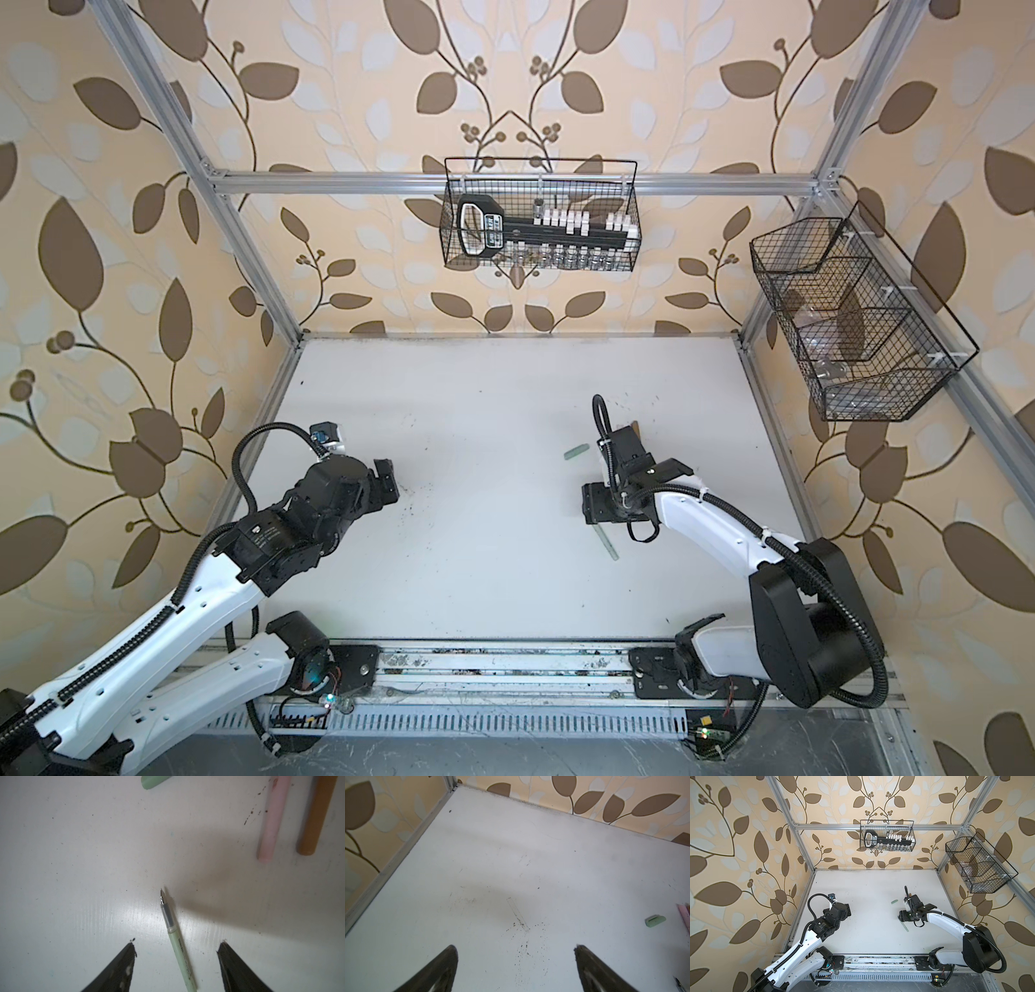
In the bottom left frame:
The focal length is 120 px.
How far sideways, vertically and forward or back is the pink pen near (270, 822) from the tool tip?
Right: 8.9 centimeters; up: 8.2 centimeters; forward: 6.1 centimeters.
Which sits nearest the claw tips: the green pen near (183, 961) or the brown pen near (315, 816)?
The green pen.
